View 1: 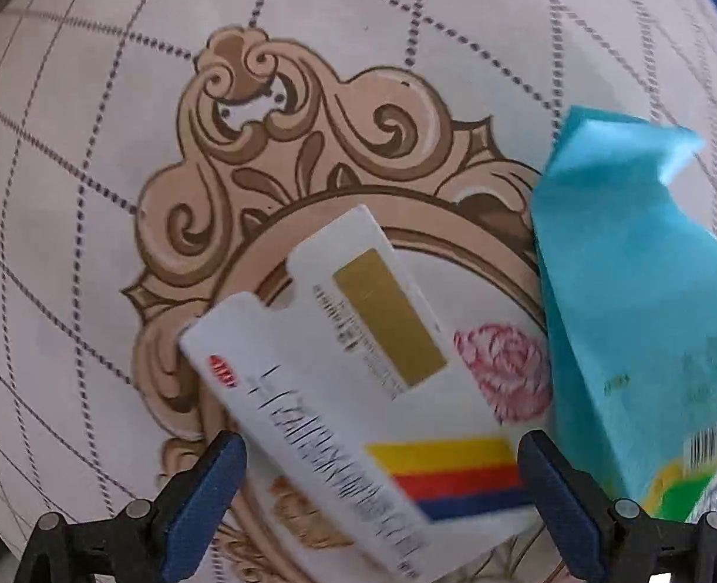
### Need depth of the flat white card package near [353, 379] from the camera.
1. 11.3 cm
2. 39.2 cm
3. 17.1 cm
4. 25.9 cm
1. 11.3 cm

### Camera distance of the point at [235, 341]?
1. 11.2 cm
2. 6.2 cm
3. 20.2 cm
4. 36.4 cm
1. 11.2 cm

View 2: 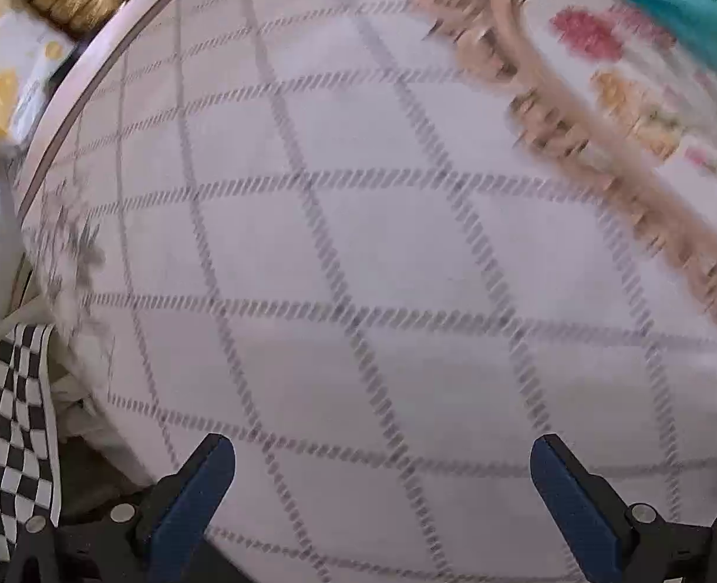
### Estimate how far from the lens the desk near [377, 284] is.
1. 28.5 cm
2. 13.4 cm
2. 13.4 cm

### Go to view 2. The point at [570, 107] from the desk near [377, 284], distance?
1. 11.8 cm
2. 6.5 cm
1. 11.8 cm

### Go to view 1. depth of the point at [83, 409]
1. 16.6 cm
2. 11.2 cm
2. 11.2 cm

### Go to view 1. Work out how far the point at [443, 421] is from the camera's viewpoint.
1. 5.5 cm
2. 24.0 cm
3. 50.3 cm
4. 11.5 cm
4. 11.5 cm

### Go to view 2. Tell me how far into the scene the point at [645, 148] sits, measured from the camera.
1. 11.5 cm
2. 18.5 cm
1. 11.5 cm

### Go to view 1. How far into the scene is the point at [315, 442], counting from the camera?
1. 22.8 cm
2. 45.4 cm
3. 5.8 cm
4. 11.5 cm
4. 11.5 cm

